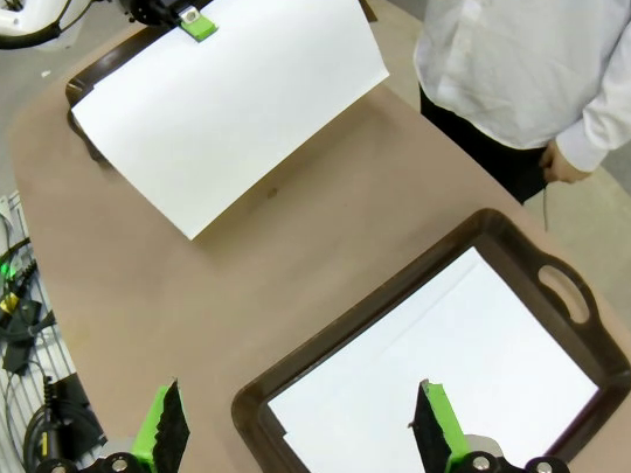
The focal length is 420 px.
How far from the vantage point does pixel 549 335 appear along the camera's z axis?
0.423 m

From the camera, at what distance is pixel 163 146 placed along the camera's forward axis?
374 millimetres

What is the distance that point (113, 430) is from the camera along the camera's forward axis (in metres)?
0.442

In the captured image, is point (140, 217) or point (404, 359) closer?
point (404, 359)

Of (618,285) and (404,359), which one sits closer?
(404,359)

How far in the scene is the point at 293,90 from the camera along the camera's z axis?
0.421 metres

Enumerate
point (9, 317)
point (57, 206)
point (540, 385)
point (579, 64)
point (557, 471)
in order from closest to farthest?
point (557, 471) → point (540, 385) → point (579, 64) → point (57, 206) → point (9, 317)

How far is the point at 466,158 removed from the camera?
1.782 feet

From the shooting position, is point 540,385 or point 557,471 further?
point 540,385

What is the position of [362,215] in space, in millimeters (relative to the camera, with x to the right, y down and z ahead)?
(59, -26, 524)

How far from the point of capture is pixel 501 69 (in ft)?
1.804

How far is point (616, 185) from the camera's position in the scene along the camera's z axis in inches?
57.65

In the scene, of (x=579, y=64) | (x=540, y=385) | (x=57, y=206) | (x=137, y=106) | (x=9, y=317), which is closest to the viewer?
(x=137, y=106)

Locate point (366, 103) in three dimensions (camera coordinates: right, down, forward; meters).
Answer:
(0.076, -0.197, 0.603)

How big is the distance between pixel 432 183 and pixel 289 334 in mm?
263

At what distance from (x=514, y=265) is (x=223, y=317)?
353 mm

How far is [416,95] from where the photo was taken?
1710 mm

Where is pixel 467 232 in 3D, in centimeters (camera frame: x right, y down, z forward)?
(17.9, -0.6, 47.6)

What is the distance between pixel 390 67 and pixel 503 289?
158.6 centimetres

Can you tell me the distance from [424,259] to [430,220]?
69 millimetres

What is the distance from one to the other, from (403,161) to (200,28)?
1.023ft

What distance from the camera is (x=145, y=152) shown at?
36.7 cm

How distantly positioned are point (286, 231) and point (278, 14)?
0.856 feet
